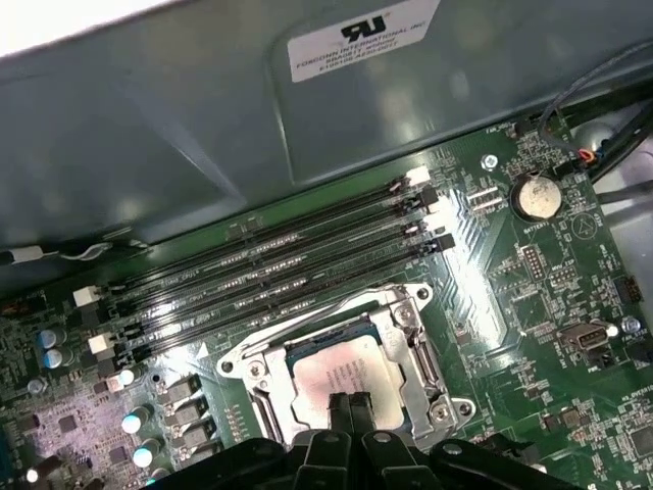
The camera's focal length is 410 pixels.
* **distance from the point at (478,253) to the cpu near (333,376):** 3 inches
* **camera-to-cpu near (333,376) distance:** 7 inches
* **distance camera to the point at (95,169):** 4 inches
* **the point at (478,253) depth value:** 7 inches
